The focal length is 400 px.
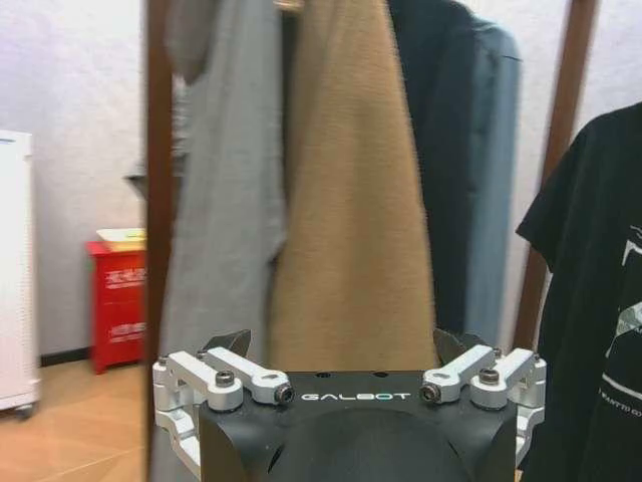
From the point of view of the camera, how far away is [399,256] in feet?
1.03

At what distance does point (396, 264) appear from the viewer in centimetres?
31.5

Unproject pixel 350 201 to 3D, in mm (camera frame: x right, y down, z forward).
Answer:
(23, -36, 319)

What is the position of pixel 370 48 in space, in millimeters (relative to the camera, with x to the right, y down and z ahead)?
(38, -157, 312)

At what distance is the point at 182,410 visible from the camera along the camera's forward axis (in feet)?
0.49

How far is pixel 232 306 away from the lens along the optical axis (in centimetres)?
30.3

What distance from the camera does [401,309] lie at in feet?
1.04

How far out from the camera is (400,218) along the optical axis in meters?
0.31

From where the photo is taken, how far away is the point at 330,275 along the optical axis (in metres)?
0.32

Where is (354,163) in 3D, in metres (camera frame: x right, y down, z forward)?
(0.026, -0.066, 0.316)

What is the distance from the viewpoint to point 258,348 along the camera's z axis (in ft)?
1.03

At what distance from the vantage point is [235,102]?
0.30 m
